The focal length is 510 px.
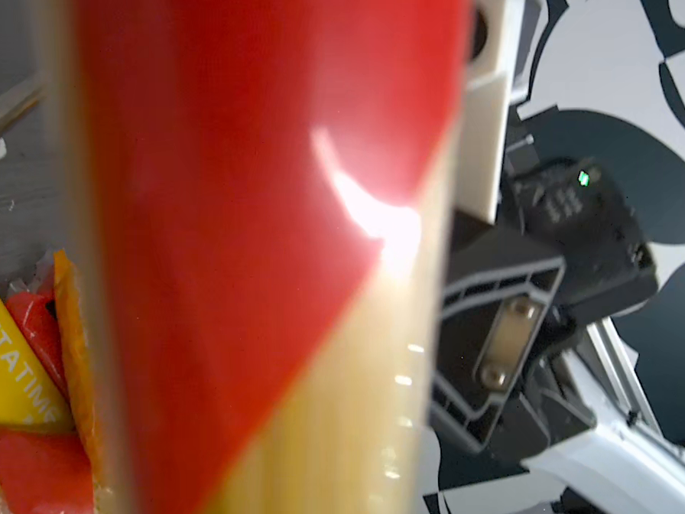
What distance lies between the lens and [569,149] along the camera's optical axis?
0.706 meters

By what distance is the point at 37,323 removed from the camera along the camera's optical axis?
1.345 feet

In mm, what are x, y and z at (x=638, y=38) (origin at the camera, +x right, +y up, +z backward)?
(349, 250, -664)

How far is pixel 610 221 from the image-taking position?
24.1 centimetres

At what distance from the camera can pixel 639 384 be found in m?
0.729

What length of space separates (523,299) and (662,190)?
0.628m

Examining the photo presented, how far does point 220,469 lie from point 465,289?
11.3cm

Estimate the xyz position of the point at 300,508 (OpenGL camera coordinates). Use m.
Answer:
(-0.005, -0.023, -0.052)

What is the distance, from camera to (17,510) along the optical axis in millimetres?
327

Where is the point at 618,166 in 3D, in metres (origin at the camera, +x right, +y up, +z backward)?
(0.335, 0.110, -0.699)

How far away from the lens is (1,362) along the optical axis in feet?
1.218

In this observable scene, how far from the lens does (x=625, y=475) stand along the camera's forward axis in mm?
372

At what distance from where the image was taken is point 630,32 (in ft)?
2.179

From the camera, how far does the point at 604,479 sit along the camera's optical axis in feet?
1.228
